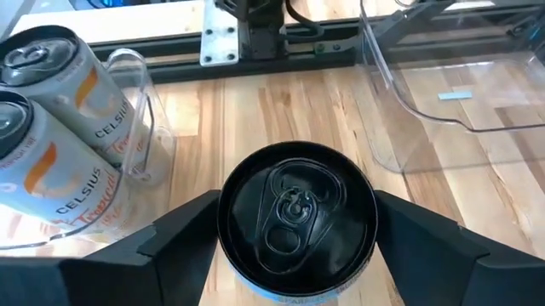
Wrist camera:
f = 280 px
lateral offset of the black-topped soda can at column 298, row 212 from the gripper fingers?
It comes to 0.2 centimetres left.
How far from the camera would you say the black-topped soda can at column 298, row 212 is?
Looks like 9.4 centimetres.
